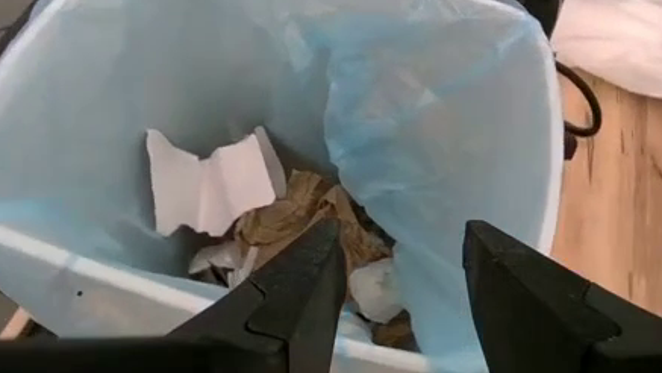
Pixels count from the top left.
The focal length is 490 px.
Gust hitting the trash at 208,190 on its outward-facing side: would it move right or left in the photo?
right

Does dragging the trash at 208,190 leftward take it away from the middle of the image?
yes

